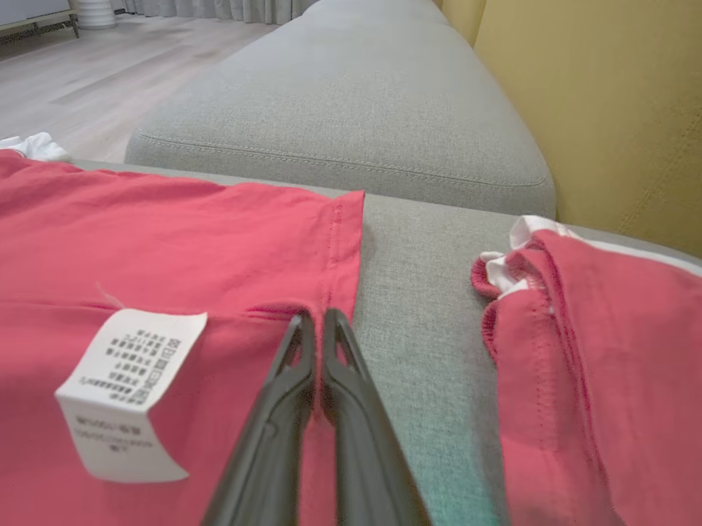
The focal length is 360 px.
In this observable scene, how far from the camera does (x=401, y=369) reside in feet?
0.49

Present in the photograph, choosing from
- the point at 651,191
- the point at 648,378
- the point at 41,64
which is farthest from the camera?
the point at 41,64

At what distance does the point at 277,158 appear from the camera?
41.4 centimetres

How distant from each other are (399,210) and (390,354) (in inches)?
5.76

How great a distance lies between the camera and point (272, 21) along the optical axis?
9.829ft

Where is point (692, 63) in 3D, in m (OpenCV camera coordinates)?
(0.292, -0.171, 0.332)

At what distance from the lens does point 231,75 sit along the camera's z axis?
0.53m

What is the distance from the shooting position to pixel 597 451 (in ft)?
0.30

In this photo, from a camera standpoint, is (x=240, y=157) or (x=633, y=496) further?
(x=240, y=157)

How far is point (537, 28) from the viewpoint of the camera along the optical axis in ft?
2.24

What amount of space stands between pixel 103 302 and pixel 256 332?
0.08 meters

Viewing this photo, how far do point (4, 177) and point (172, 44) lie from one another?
255.6cm

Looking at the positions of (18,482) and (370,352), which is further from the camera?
(370,352)

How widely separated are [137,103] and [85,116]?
8.27 inches

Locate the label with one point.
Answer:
(127, 390)

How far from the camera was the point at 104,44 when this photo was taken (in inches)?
84.15

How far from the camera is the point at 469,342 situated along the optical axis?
6.65 inches

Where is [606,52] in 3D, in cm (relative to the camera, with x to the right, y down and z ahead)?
(29.4, -24.3, 45.0)
